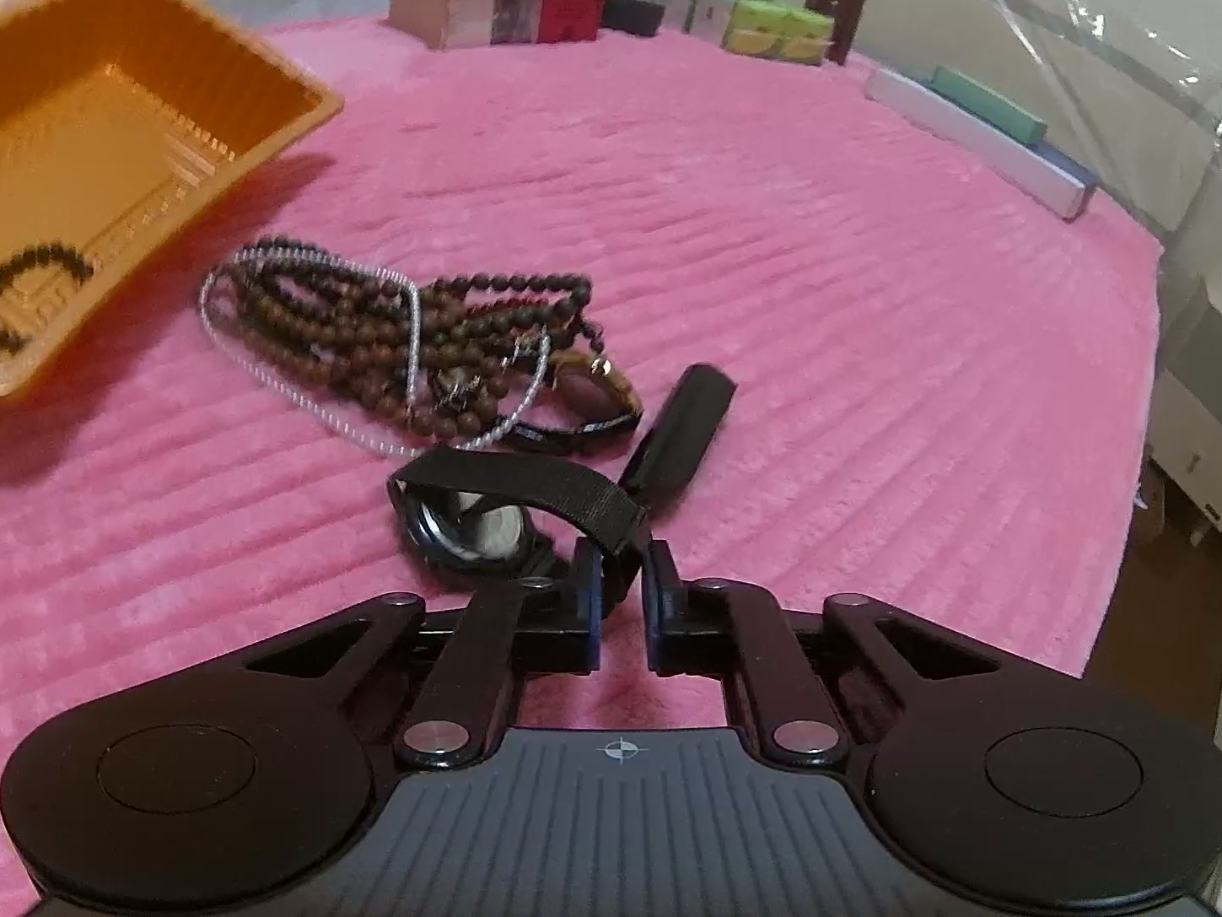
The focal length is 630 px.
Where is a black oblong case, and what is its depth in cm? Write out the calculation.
Pixel: (690, 428)
Endpoints: (651, 424), (705, 456)
Apparent span = √((705 − 651)² + (456 − 424)²) = 63 px
Physical span ≈ 2.1 cm
Depth = focal length × physical span / apparent span = 630 × 2.1 / 63 = 21.0 cm
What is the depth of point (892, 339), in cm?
31.9
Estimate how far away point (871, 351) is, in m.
0.307
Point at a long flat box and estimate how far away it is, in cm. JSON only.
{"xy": [985, 133], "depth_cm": 71.4}
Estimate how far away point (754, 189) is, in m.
0.426
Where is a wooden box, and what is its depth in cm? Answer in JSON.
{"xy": [487, 2], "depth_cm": 57.7}
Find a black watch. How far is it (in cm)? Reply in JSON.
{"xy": [487, 530], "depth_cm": 15.0}
